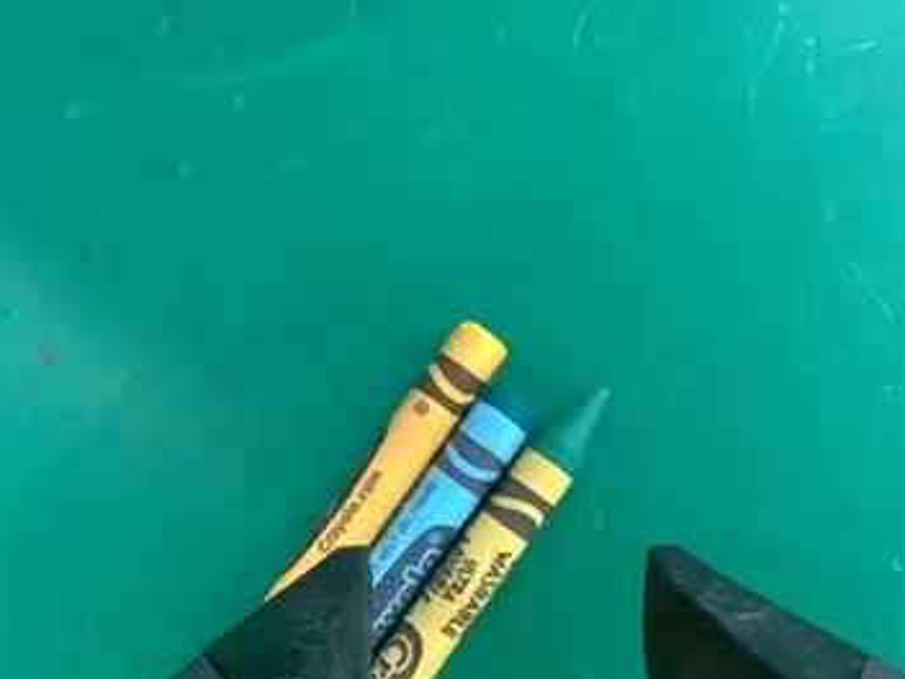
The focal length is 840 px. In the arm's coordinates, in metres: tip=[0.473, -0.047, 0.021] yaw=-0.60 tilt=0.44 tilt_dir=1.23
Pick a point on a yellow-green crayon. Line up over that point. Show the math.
Yellow-green crayon: at (476, 569)
Spot straight below the gripper: (525, 583)
Gap right in the image ≈ -0.007 m
Gap up in the image ≈ 0.003 m
Image right, in the arm's axes = (cos(yaw), sin(yaw)) = (cos(-0.60), sin(-0.60)) = (0.825, -0.565)
Image up, in the arm's axes = (-sin(yaw), cos(yaw)) = (0.565, 0.825)
Move = gap right × image right + gap up × image up = -0.007 × (0.825, -0.565) + 0.003 × (0.565, 0.825) = (-0.004, 0.006) m
Goal = tip + move = (0.473, -0.047) + (-0.004, 0.006) = (0.469, -0.041) m
Distance to move = √((-0.004)² + 0.006²) = 0.007 m
Lined up to begin with (within 0.02 m)? 0.007 < 0.02, so yes
